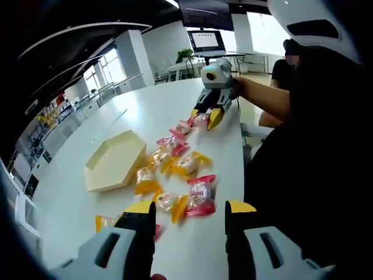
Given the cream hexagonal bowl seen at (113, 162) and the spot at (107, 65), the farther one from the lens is the spot at (107, 65).
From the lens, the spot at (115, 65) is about 349.0 centimeters away.
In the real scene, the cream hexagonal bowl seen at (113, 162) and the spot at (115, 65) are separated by 523.8 centimeters, point to point.
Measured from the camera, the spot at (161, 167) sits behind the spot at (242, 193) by 5.8 centimeters.
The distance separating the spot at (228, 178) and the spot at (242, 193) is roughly 3.9 centimeters.
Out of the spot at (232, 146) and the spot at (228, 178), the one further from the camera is the spot at (232, 146).
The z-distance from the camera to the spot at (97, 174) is 26.1 centimeters.
